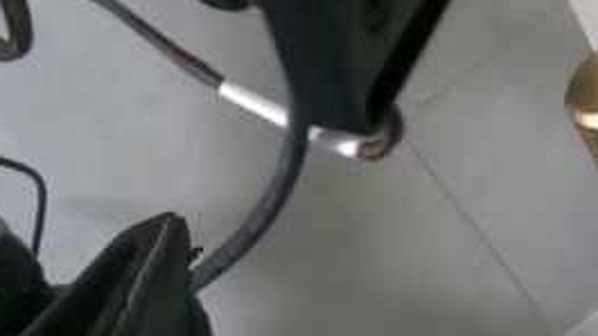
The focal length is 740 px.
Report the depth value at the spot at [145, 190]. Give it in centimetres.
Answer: It's 70 cm away.
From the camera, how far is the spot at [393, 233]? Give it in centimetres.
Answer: Around 77 cm.
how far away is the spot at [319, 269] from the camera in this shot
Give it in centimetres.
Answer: Around 78 cm.
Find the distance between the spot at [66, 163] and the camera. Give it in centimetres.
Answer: The spot at [66, 163] sits about 68 cm away.
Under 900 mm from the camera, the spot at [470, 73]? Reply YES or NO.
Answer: YES
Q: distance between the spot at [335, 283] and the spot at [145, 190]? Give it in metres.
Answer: I get 0.22 m.
